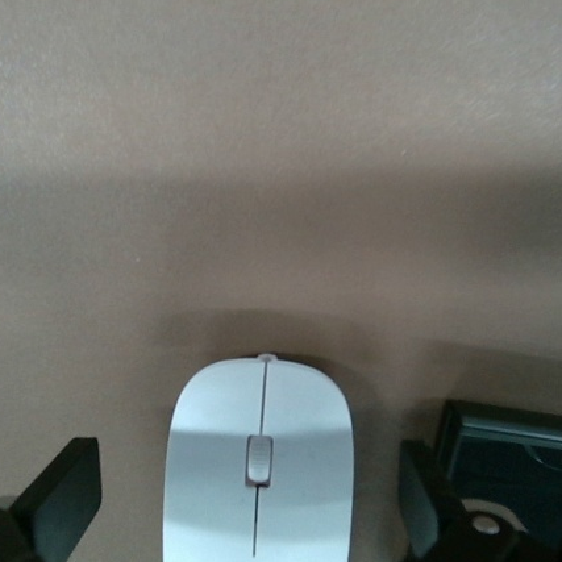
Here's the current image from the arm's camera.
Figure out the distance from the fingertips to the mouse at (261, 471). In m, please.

0.020 metres

